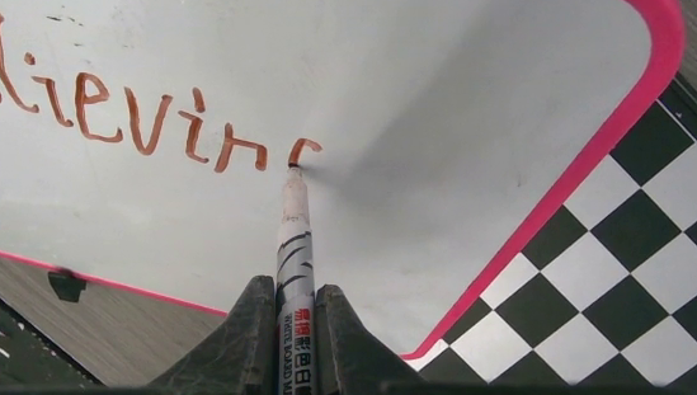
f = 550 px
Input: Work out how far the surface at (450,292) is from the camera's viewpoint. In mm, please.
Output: Roughly 238 mm.
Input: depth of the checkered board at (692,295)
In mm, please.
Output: 327 mm from the camera.
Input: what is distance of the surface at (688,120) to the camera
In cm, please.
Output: The depth is 31.3 cm.
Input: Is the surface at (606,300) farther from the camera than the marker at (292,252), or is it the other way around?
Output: It would be the surface at (606,300).
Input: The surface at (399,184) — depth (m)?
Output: 0.179 m.
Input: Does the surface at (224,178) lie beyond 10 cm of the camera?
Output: yes
